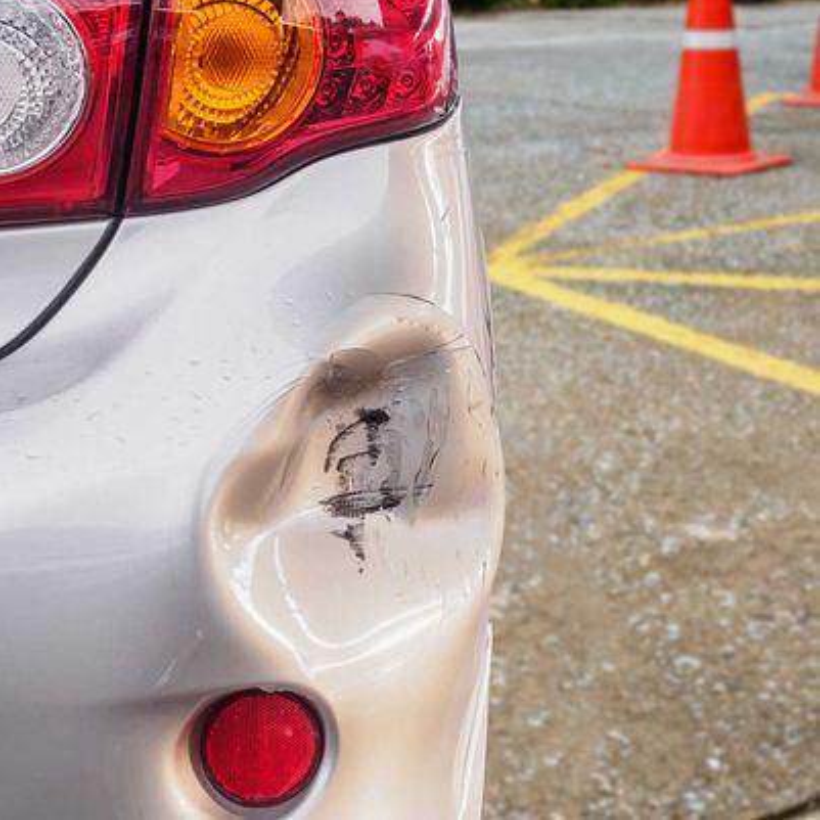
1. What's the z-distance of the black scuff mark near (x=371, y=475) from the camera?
1.61 m
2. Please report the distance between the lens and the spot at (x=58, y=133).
1.59 m
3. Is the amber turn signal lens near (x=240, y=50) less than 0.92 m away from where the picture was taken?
no
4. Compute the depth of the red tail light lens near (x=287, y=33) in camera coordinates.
1.63 m
